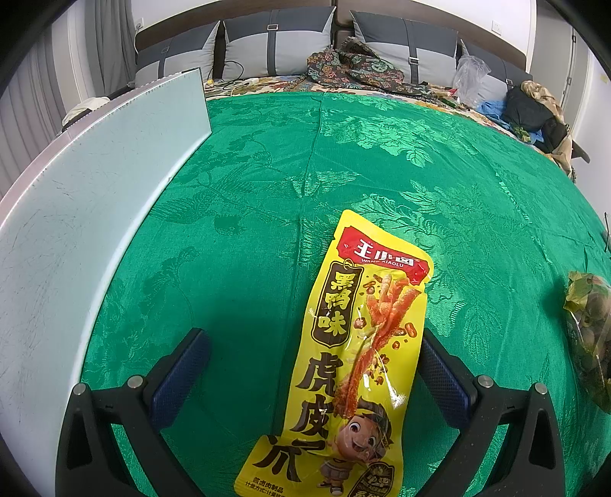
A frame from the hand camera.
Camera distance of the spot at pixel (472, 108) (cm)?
75.5 cm
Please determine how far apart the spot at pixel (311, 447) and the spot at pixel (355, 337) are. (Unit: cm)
4.8 cm
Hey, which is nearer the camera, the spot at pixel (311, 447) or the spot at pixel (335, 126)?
The spot at pixel (311, 447)
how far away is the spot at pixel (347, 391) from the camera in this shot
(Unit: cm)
7.5 cm
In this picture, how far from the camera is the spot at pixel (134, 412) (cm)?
4.4 cm
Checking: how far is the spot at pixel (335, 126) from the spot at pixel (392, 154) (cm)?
8.9 cm
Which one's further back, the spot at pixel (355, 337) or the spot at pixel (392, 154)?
The spot at pixel (392, 154)
